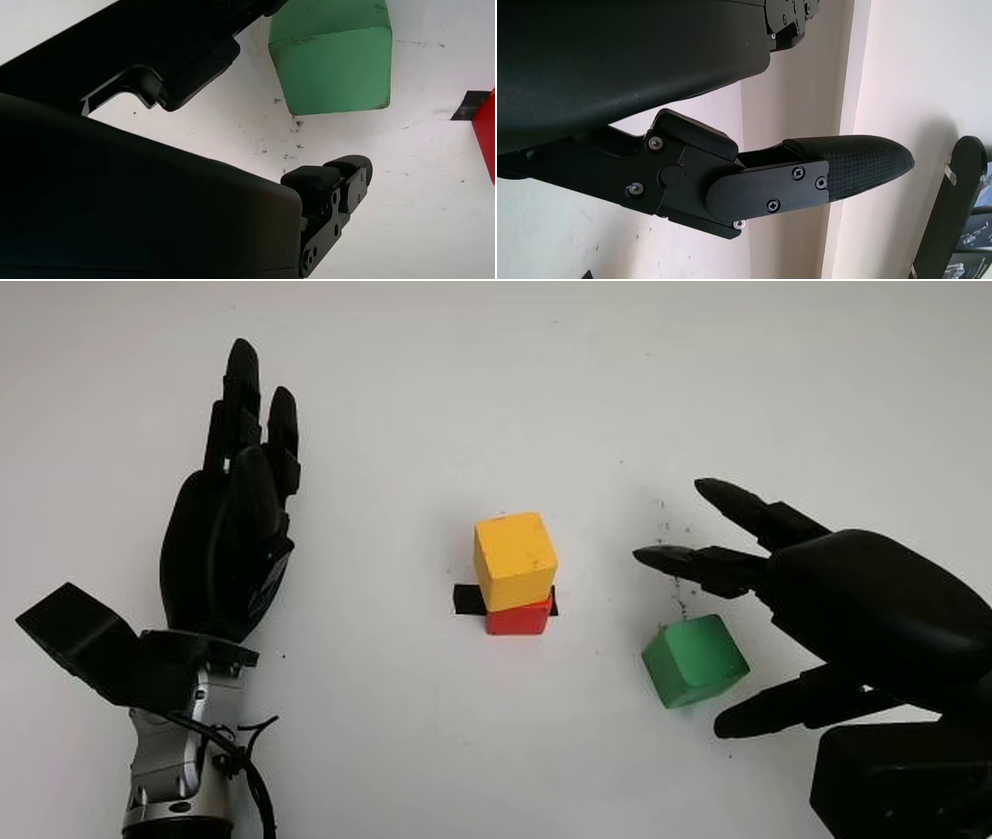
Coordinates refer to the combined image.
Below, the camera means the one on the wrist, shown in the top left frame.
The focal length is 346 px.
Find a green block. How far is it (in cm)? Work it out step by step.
Location: (335, 40)
Endpoints: (270, 52), (391, 32)
Span in the image = √((391 - 270)² + (52 - 32)²) = 123 px
Actual span ≈ 4.6 cm
Distance from the camera = focal length × actual span / span in the image = 346 × 4.6 / 123 = 12.9 cm
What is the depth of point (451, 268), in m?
0.454
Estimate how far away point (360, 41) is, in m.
0.127
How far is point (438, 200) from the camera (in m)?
0.315
